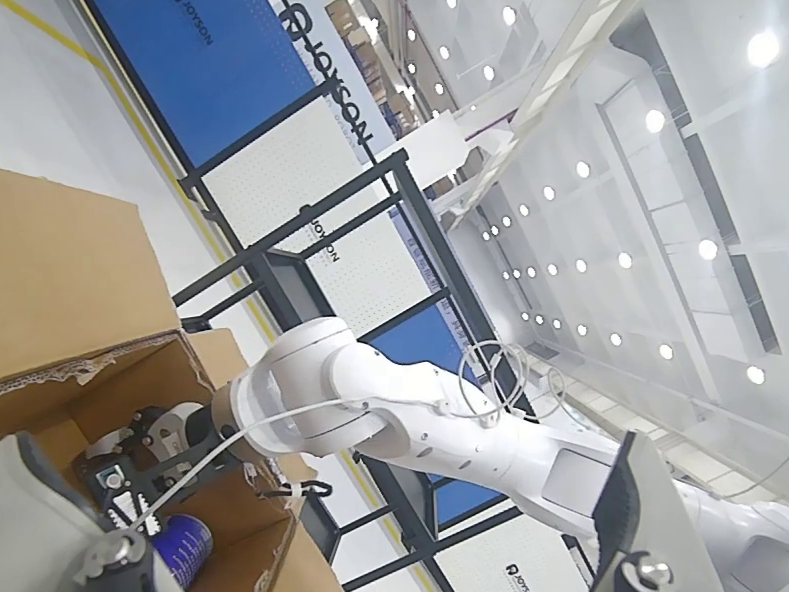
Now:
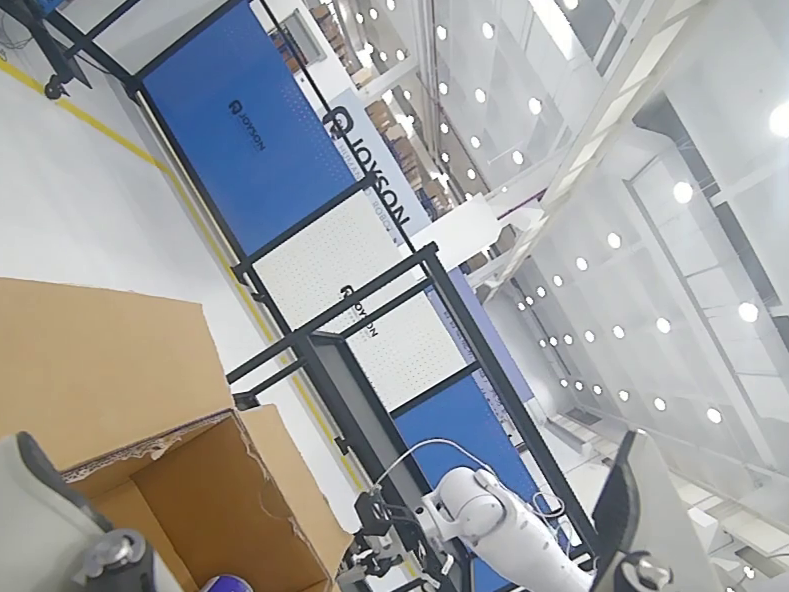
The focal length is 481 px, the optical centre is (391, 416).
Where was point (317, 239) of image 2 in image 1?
[272, 152]
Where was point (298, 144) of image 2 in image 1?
[251, 41]
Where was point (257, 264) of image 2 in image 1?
[207, 177]
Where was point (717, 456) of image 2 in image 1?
[665, 392]
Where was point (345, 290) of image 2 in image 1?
[303, 208]
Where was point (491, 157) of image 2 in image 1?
[461, 71]
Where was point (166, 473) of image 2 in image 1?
[102, 402]
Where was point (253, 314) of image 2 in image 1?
[203, 232]
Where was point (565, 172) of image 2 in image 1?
[537, 92]
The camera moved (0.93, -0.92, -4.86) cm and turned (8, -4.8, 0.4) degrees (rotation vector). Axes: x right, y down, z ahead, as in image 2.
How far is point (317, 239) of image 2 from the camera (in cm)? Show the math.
Same point in image 1: (272, 152)
Lens distortion: small
With the camera's turn undone = (272, 152) rotated by (-8, 4.8, -0.4) degrees = (319, 238)
Shift in x = 319 - 317 = 2 px, too small to triangulate
Depth by eye: about 308.8 cm
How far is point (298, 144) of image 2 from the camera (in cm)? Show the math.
Same point in image 1: (251, 41)
Lens distortion: too large to triangulate
Depth by eye: about 304.0 cm
